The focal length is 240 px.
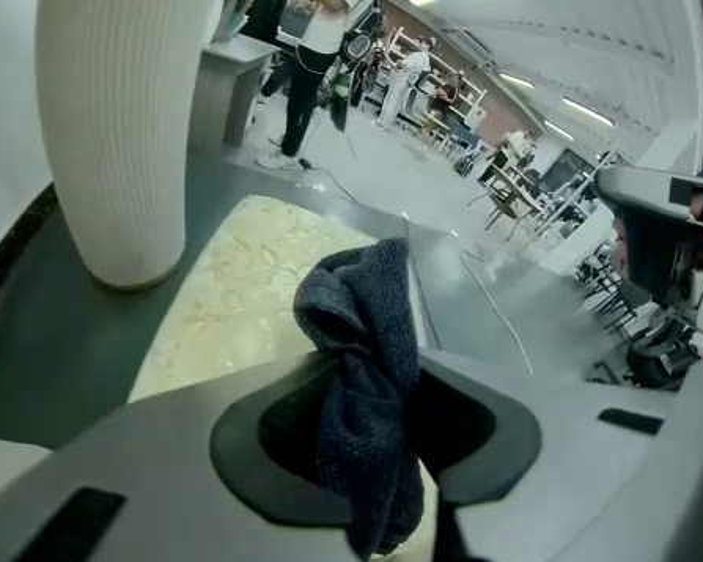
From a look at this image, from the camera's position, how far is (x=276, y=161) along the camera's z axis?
5.193ft

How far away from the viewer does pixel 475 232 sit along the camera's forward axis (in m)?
2.599

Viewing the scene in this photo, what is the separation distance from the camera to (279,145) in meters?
1.725

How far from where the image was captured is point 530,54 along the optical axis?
2518 mm

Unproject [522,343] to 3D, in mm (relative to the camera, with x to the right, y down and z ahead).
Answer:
(914, 377, 1120)

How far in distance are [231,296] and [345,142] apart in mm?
2739

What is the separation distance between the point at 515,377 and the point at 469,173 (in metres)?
4.761

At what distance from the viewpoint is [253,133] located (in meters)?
1.662

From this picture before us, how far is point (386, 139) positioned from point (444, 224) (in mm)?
1934

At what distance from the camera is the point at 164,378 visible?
137 mm

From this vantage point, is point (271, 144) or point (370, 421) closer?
point (370, 421)

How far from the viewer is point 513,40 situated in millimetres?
2431

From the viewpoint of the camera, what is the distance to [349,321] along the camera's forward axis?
0.075 metres

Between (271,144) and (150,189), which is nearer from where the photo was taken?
(150,189)

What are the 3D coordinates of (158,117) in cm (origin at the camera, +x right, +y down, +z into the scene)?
(-31.2, -23.8, 26.0)

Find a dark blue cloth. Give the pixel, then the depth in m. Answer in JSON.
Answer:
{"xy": [359, 372], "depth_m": 0.079}

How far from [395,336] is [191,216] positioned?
832mm

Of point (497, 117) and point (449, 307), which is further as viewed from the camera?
point (497, 117)

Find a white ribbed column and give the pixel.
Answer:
(121, 73)
